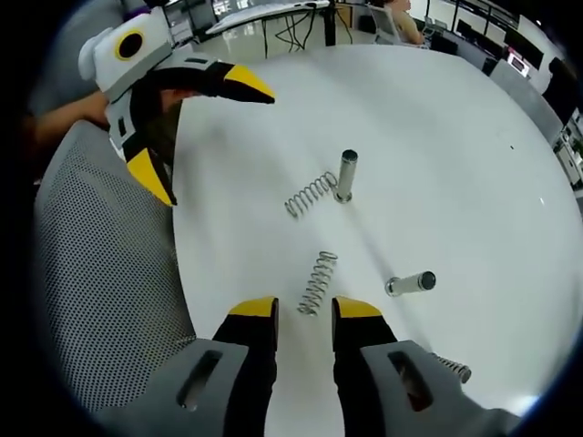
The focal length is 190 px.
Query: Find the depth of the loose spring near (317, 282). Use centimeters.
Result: 15 centimeters.
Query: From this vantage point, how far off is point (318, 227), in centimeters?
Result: 17 centimeters.
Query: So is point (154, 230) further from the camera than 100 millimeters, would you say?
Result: Yes.
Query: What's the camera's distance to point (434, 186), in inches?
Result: 7 inches.
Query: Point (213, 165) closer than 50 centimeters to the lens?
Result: Yes.
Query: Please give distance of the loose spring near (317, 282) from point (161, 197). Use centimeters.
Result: 13 centimeters.
